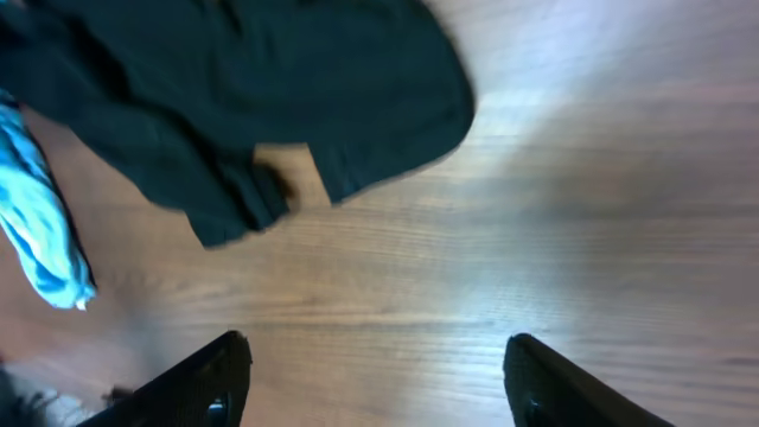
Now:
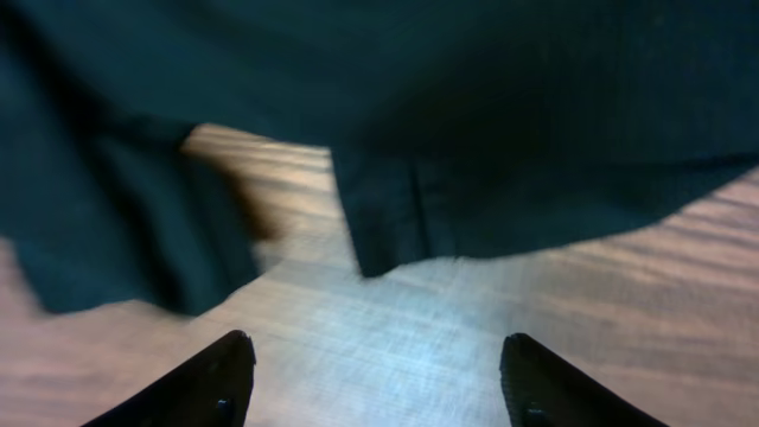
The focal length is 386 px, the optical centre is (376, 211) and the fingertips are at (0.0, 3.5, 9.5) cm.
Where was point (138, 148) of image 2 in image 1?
[232, 165]
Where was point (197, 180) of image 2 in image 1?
[256, 174]
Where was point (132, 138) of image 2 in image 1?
[230, 161]
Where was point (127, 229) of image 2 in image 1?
[230, 198]
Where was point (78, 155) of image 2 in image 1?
[209, 170]
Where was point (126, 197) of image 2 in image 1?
[229, 185]
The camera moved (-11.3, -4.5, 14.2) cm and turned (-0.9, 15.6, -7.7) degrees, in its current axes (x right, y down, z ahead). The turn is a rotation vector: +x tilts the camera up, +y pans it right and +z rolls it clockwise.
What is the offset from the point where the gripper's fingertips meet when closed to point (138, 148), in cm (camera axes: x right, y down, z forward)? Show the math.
In image 1: (232, 165)
Lens distortion: small
With the camera's turn undone = (232, 165) rotated by (0.9, -15.6, 7.7) degrees = (104, 121)
Disparity in x = 104 - 138 = -34 px
Pixels from centre = 104 - 376 = -272 px
Depth = (focal length · move right - pixels from centre · move ahead) / disparity = (386 · (-11.3) - (-272) · 14.2) / (-34) = (-4361.8 - (-3862.4)) / (-34) = -499.4 / (-34) = 14.7 cm
Right of the camera = (x - centre x) · depth / focal length = (138 - 376) · 14.7 / 386 = -9.1 cm
Down from the camera = (y - centre y) · depth / focal length = (148 - 211) · 14.7 / 386 = -2.4 cm
Offset = (right, down, depth) - fingertips = (-9.1, -2.4, 14.7) - (0.0, 3.5, 9.5) = (-9.1, -5.9, 5.2) cm
Is that point where the fingertips would close? no
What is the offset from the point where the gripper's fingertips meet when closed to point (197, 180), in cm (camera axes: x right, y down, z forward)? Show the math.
In image 1: (256, 174)
Lens distortion: small
With the camera's turn undone = (256, 174) rotated by (0.9, -15.6, 7.7) degrees = (134, 137)
Disparity in x = 134 - 197 = -63 px
Pixels from centre = 134 - 376 = -242 px
Depth = (focal length · move right - pixels from centre · move ahead) / disparity = (386 · (-11.3) - (-242) · 14.2) / (-63) = (-4361.8 - (-3436.4)) / (-63) = -925.4 / (-63) = 14.7 cm
Right of the camera = (x - centre x) · depth / focal length = (197 - 376) · 14.7 / 386 = -6.8 cm
Down from the camera = (y - centre y) · depth / focal length = (180 - 211) · 14.7 / 386 = -1.2 cm
Offset = (right, down, depth) - fingertips = (-6.8, -1.2, 14.7) - (0.0, 3.5, 9.5) = (-6.8, -4.7, 5.2) cm
Is that point where the fingertips would close? no
